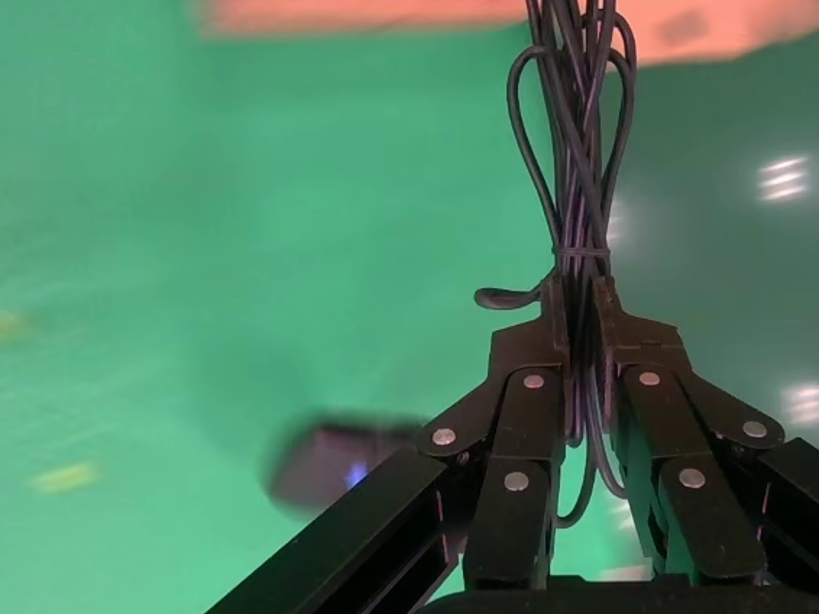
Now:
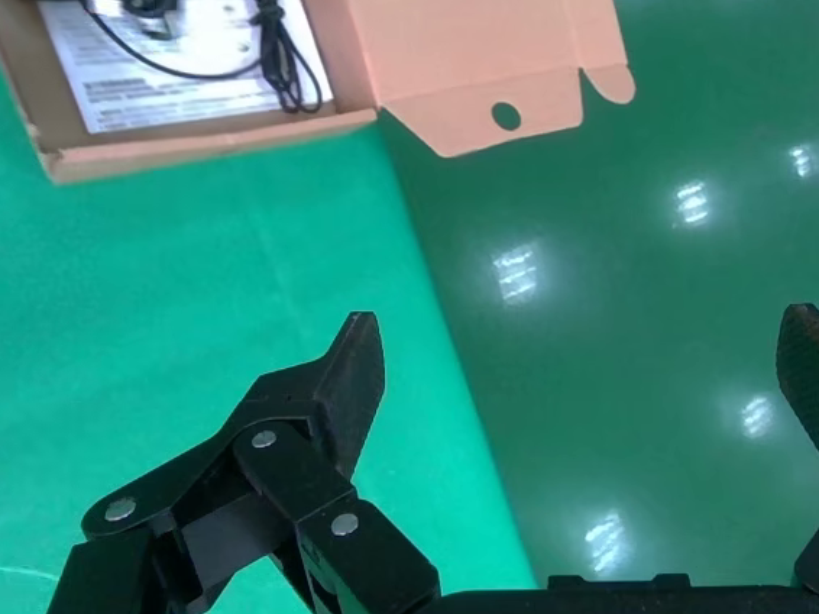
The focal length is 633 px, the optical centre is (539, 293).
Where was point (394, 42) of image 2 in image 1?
out of view
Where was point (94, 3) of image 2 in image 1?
out of view
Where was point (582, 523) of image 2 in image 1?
hidden
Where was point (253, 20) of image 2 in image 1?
out of view
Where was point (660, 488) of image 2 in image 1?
hidden
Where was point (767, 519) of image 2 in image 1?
out of view
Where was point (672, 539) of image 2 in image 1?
hidden
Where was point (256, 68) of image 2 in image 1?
out of view
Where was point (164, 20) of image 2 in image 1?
out of view
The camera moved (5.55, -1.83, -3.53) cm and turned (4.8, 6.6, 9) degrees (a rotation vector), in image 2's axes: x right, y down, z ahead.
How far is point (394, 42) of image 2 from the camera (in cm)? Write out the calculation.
Same point in image 1: out of view, so can't triangulate
Depth ≈ 41.1 cm
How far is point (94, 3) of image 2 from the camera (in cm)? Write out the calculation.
Same point in image 1: out of view, so can't triangulate
Depth ≈ 34.8 cm
